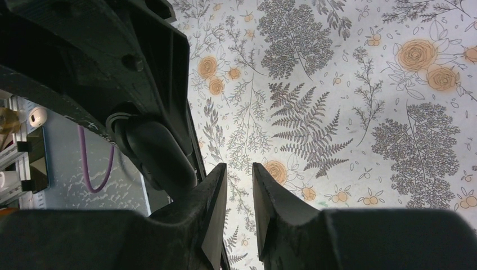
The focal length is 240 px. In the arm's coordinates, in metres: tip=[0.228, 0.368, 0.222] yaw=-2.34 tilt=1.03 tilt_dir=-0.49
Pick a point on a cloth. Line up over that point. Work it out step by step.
Cloth: at (332, 95)
Spot straight below the gripper: (305, 163)
Offset right in the picture ≈ 0.040 m
Offset up in the picture ≈ 0.094 m
Picture right, in the arm's axes = (cos(yaw), sin(yaw)) = (cos(-2.34), sin(-2.34)) = (-0.696, -0.718)
Picture up, in the arm's axes = (-sin(yaw), cos(yaw)) = (0.718, -0.696)
Move = offset right × picture right + offset up × picture up = 0.040 × (-0.696, -0.718) + 0.094 × (0.718, -0.696) = (0.040, -0.094) m
Goal = tip + move = (0.228, 0.368) + (0.040, -0.094) = (0.268, 0.274) m
Distance to move = √(0.040² + (-0.094)²) = 0.102 m
Already lined up (within 0.02 m)? 0.102 ≥ 0.02, so no
